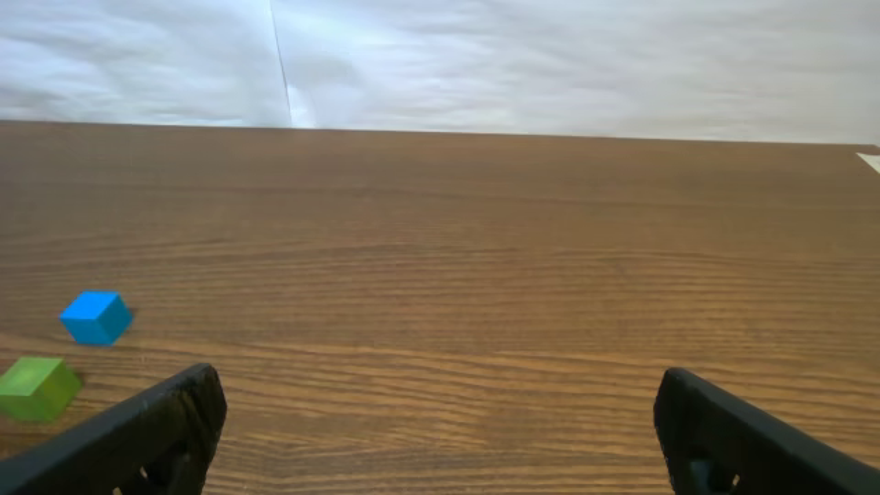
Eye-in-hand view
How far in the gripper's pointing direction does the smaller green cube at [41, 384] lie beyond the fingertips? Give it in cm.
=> 11.4 cm
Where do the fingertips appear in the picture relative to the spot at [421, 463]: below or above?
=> above
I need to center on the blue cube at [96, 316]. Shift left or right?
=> left
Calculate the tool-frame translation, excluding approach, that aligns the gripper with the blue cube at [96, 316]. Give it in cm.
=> left by 23.3 cm, down by 10.7 cm
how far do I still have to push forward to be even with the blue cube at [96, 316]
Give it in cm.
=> 16.7 cm
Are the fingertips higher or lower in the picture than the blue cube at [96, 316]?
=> lower
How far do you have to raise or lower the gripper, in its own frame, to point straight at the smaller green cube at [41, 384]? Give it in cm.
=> down by 11.6 cm
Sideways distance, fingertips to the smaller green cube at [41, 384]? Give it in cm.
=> left by 23.2 cm
